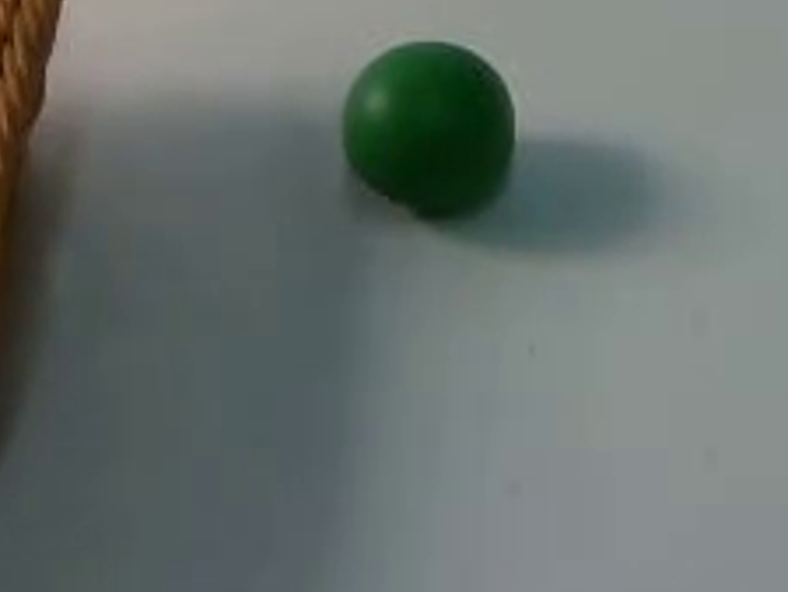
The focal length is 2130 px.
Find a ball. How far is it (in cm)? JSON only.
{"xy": [432, 106], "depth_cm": 53.3}
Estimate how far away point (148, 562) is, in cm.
49.0
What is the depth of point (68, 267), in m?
0.555
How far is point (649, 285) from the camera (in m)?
0.536
